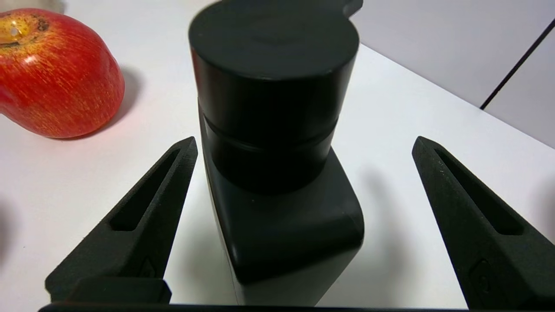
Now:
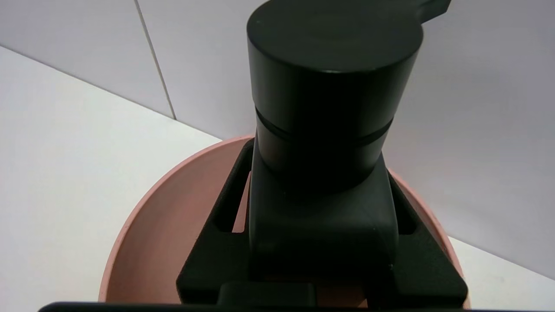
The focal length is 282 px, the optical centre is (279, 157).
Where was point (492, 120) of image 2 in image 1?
out of view
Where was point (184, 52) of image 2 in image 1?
out of view
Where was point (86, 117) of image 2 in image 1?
[384, 84]
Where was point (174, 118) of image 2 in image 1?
[478, 107]
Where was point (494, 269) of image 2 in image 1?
out of view
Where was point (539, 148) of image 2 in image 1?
out of view
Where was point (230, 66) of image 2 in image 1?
out of view
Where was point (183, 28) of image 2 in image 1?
out of view
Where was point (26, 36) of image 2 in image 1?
out of view
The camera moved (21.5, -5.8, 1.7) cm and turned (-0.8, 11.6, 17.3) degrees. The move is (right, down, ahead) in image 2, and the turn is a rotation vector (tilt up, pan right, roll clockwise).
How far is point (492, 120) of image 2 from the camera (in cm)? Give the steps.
Same point in image 1: out of view, so can't triangulate
Depth ≈ 14.0 cm
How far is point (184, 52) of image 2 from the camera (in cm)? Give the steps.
Same point in image 1: out of view, so can't triangulate
Depth ≈ 20.5 cm
